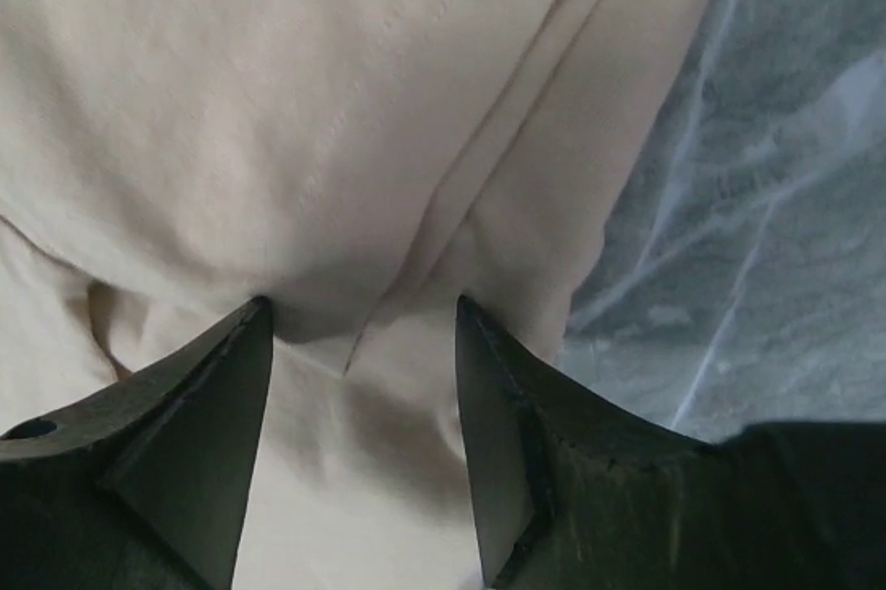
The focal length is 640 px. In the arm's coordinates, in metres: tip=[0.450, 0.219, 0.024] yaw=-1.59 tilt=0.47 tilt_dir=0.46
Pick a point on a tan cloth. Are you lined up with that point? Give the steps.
Tan cloth: at (166, 86)
Where the gripper would land: (360, 316)
Offset right in the picture ≈ -0.039 m
Offset up in the picture ≈ 0.052 m
Picture right, in the arm's axes = (cos(yaw), sin(yaw)) = (cos(-1.59), sin(-1.59)) = (-0.019, -1.000)
Picture up, in the arm's axes = (-sin(yaw), cos(yaw)) = (1.000, -0.019)
Move = offset right × picture right + offset up × picture up = -0.039 × (-0.019, -1.000) + 0.052 × (1.000, -0.019) = (0.053, 0.038) m
Target = tip + move = (0.450, 0.219) + (0.053, 0.038) = (0.503, 0.257) m
Distance to move = √(0.053² + 0.038²) = 0.065 m
Lined up (within 0.02 m)? 0.065 ≥ 0.02, so no
